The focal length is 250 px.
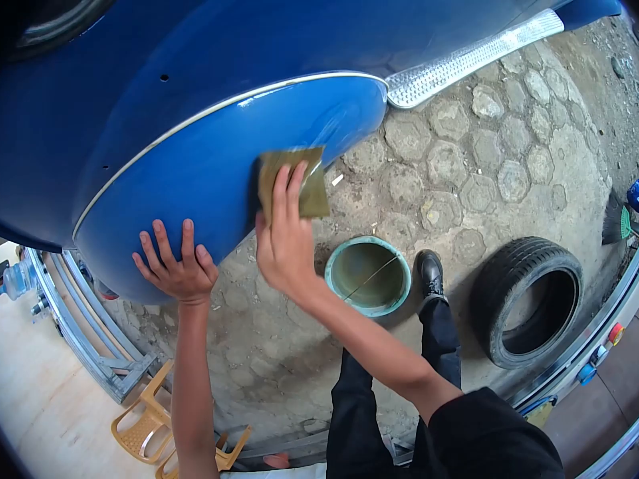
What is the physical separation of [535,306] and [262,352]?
1.589 m

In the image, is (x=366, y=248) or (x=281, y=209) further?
(x=366, y=248)

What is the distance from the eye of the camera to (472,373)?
43.19 inches

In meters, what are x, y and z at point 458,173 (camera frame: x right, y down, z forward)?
(0.556, -0.274, 0.848)

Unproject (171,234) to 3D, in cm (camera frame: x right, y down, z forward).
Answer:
(-18.1, -0.8, 26.0)

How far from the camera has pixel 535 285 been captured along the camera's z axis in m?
0.892

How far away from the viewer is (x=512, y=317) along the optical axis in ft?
3.146

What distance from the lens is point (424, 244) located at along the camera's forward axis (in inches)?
37.54

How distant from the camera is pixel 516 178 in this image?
799 millimetres

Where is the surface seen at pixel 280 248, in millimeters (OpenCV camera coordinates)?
(-49, 11, 307)

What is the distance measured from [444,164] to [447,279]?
0.501m

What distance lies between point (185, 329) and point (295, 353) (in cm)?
102.1

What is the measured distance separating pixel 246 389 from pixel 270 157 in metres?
1.575

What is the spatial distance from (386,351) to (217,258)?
0.287 metres

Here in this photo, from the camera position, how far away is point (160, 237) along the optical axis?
0.249 m

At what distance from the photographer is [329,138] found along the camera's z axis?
32.9 cm

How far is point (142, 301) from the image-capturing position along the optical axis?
1.270 meters

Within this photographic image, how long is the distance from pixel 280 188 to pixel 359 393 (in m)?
0.686

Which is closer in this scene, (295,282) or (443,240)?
(295,282)

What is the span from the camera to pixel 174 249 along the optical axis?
0.273m

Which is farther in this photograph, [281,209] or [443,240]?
[443,240]
